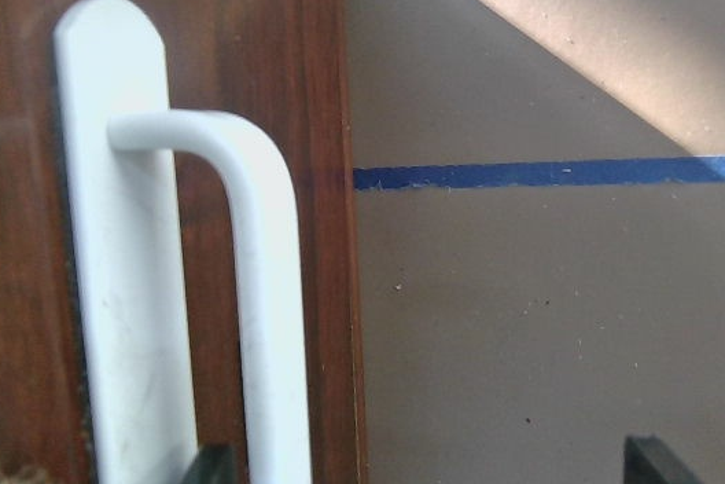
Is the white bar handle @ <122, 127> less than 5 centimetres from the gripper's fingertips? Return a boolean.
false

